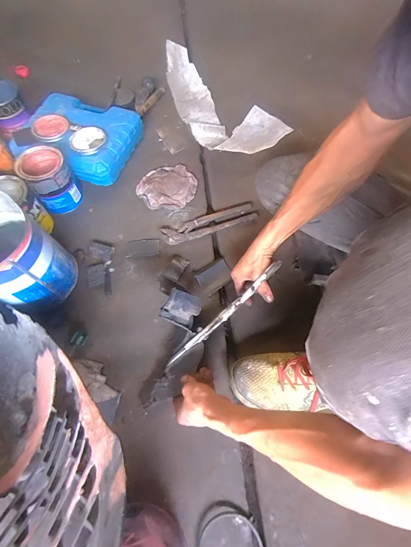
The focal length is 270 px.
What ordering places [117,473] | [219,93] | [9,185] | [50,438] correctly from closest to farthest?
[117,473] → [50,438] → [9,185] → [219,93]

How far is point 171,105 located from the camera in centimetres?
85.1

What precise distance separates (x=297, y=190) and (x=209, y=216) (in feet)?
0.886

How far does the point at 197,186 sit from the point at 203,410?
0.528m

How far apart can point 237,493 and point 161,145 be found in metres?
0.822

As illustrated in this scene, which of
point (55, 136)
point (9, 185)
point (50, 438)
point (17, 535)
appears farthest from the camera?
point (55, 136)

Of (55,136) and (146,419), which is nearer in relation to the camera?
(146,419)

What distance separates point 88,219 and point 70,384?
0.439 m

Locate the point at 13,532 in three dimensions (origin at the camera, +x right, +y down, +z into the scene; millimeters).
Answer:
(-223, 302, 312)

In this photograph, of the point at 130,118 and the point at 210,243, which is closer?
the point at 210,243

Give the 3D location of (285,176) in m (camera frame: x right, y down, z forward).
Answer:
(0.151, -0.184, 0.506)

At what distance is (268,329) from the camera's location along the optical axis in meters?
0.561

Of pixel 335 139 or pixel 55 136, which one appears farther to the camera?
pixel 55 136

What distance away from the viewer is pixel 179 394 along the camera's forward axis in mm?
481

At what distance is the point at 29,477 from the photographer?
35.9cm

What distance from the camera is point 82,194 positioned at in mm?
671

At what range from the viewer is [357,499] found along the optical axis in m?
0.231

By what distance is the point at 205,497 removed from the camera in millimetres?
440

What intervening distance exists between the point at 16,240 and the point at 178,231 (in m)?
0.337

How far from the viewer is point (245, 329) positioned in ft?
1.847

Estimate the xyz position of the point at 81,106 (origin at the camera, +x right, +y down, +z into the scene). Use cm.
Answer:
(-34.3, -46.1, 73.7)

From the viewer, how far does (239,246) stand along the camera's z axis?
0.649 metres

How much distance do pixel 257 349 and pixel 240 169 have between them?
0.486m
